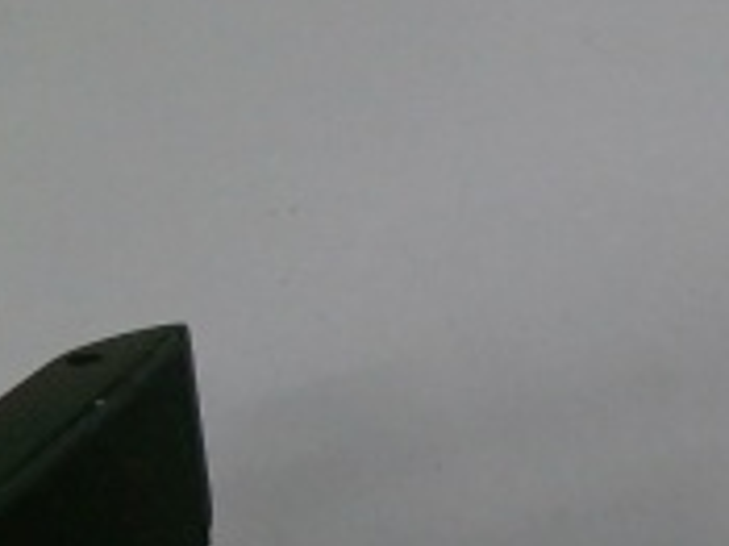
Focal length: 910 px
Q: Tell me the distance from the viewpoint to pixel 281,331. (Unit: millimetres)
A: 153 mm
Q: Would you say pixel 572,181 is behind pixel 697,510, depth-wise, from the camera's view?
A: Yes
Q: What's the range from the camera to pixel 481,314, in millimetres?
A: 152 mm
